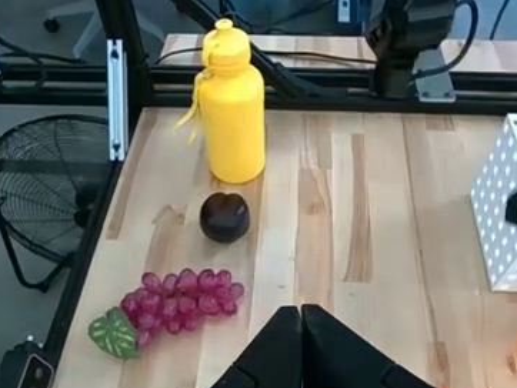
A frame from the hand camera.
Prompt: Planning a pinch grasp on the dark fruit @ column 226, row 211: how wide is it in centimeters?
Response: 5.3

Prompt: The yellow bottle @ column 229, row 93 and the dark fruit @ column 226, row 211: distance in centimeters?
Response: 12.4

Prompt: Tell me how far into the scene the yellow bottle sits, measured from the camera. Answer in centimeters.
Response: 48.3

